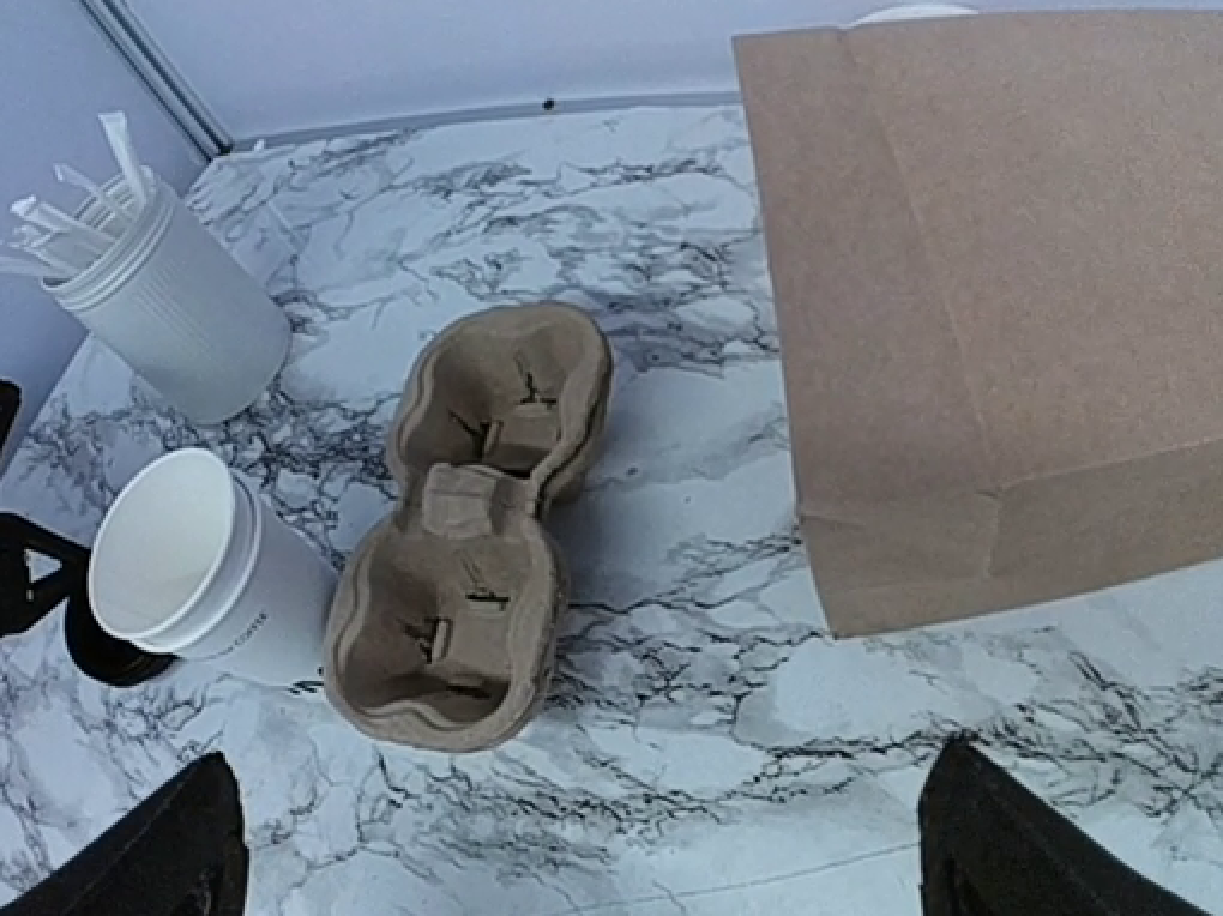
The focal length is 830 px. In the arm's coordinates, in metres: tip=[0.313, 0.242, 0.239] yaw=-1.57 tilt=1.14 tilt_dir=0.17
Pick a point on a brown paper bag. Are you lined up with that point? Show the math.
Brown paper bag: pixel (1065, 236)
Going straight down, the gripper lands at: (798, 881)
Error right in the picture ≈ 0.136 m
Error up in the picture ≈ 0.173 m
Picture right, in the arm's axes = (cos(yaw), sin(yaw)) = (cos(-1.57), sin(-1.57)) = (0.001, -1.000)
Picture up, in the arm's axes = (-sin(yaw), cos(yaw)) = (1.000, 0.001)
Move = error right * picture right + error up * picture up = 0.136 * (0.001, -1.000) + 0.173 * (1.000, 0.001) = (0.173, -0.136) m
New position = tip + move = (0.313, 0.242) + (0.173, -0.136) = (0.486, 0.106) m
Length of the move = sqrt(0.173^2 + (-0.136)^2) = 0.220 m
Lined up (within 0.02 m)? 0.220 >= 0.02, so no
